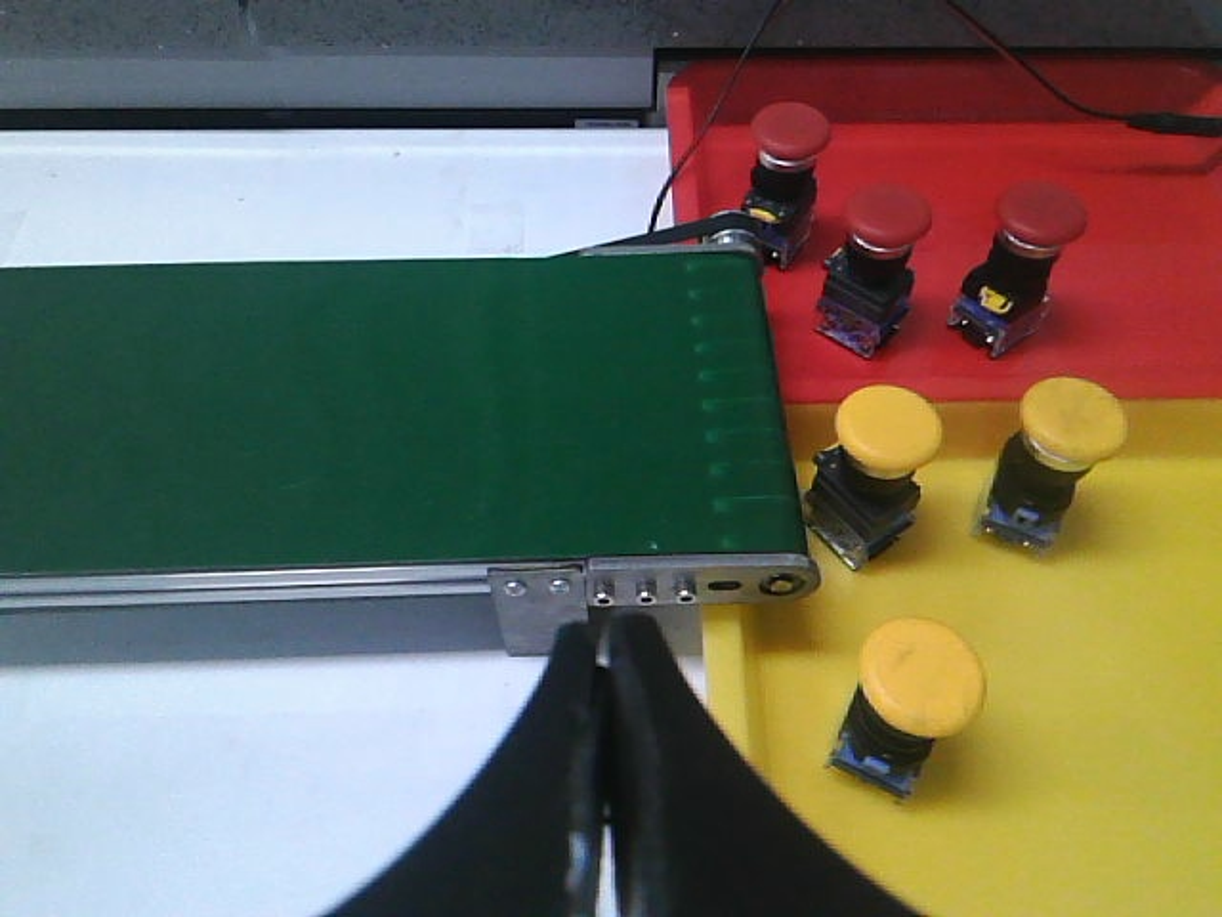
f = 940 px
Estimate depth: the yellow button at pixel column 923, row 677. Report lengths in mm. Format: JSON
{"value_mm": 286}
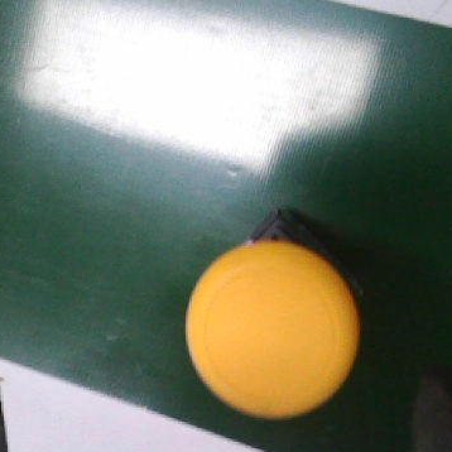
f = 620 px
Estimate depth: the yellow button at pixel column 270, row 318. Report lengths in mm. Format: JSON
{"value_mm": 137}
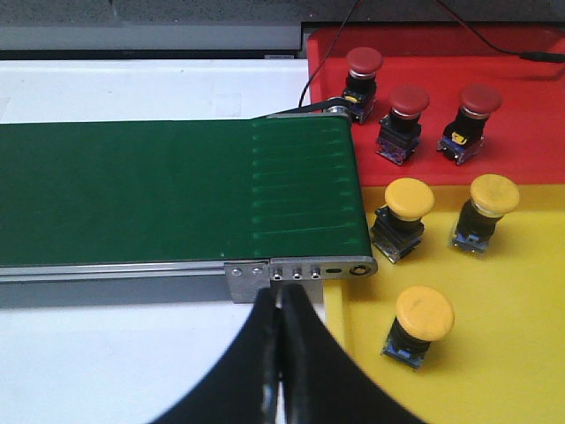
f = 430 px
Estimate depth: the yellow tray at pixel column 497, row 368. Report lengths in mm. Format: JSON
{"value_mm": 334}
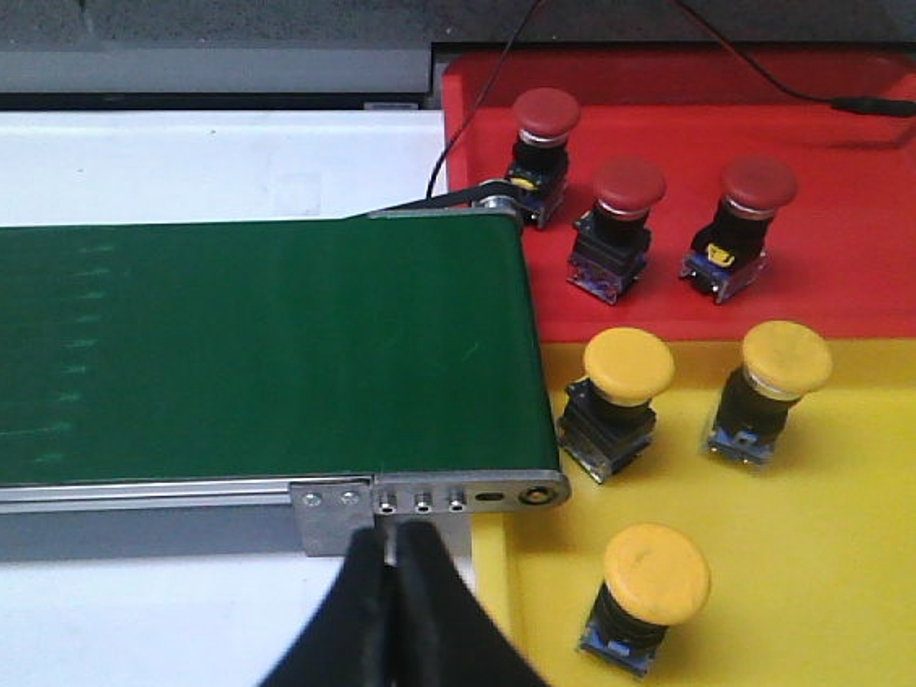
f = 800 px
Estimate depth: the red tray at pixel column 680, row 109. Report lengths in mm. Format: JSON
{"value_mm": 566}
